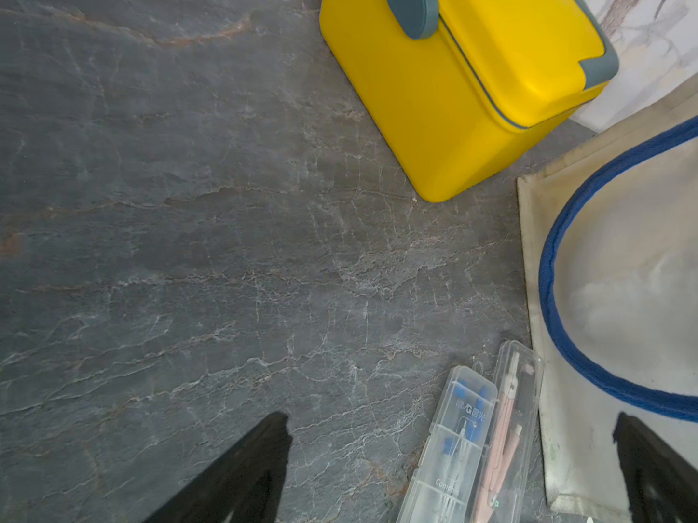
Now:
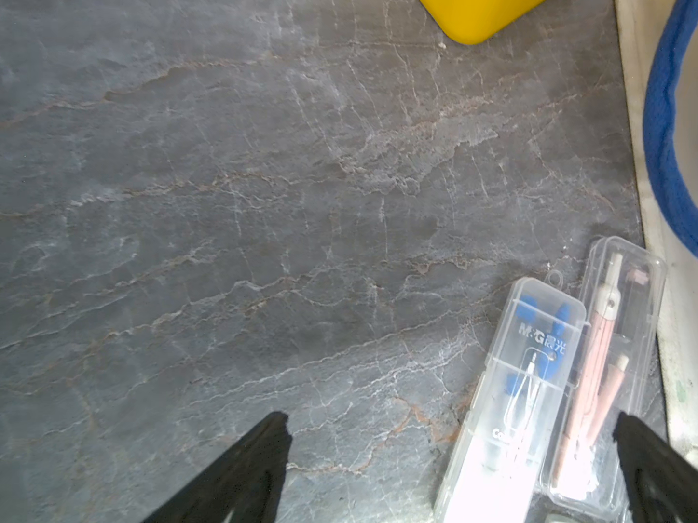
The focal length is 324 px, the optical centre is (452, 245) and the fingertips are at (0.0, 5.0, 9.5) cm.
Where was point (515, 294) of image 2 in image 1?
[453, 377]
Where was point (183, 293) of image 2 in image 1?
[203, 366]
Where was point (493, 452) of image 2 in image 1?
[434, 497]
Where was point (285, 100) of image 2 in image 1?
[305, 222]
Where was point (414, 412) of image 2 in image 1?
[376, 470]
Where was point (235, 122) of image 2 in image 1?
[265, 233]
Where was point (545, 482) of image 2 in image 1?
out of view
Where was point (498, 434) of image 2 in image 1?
[439, 483]
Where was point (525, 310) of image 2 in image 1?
[459, 389]
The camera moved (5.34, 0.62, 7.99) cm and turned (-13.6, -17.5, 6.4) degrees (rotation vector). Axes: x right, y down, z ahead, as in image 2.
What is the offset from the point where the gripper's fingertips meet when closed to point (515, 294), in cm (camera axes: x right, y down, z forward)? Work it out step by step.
Same point in image 1: (453, 377)
Lens distortion: small
Corrected for the turn = (453, 377) rotated by (13.6, 17.5, -6.4) degrees = (563, 292)
Disparity in x = 563 - 515 = 48 px
Pixels from centre = 563 - 452 = 111 px
Depth = (focal length * move right - pixels from centre * move ahead) / disparity = (324 * 5.34 - 111 * 7.99) / 48 = (1730.16 - 886.89) / 48 = 843.27 / 48 = 17.6 cm
Right of the camera ≈ 3.4 cm
Down from the camera ≈ 2.5 cm
From the fingertips = (right, down, depth) - fingertips = (3.4, 2.5, 17.6) - (0.0, 5.0, 9.5) = (3.4, -2.5, 8.1) cm
Would the fingertips close on that exact spot? no
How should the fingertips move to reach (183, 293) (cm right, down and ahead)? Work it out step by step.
Same point in image 1: (203, 366)
Lens distortion: small
Corrected for the turn = (203, 366) rotated by (13.6, 17.5, -6.4) degrees = (350, 289)
Disparity in x = 350 - 183 = 167 px
Pixels from centre = 350 - 452 = -102 px
Depth = (focal length * move right - pixels from centre * move ahead) / disparity = (324 * 5.34 - (-102) * 7.99) / 167 = (1730.16 - (-814.98)) / 167 = 2545.14 / 167 = 15.2 cm
Right of the camera ≈ -12.7 cm
Down from the camera ≈ 2.1 cm
From the fingertips = (right, down, depth) - fingertips = (-12.7, 2.1, 15.2) - (0.0, 5.0, 9.5) = (-12.7, -2.9, 5.7) cm
Would the fingertips close on that exact spot? no
